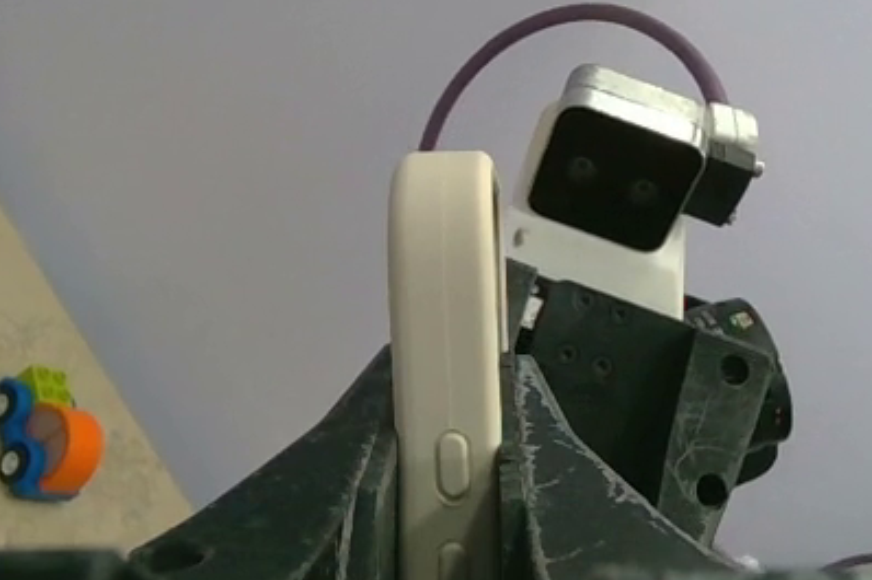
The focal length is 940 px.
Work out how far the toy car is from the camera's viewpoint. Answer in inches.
around 26.3 in
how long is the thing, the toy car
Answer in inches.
around 4.0 in
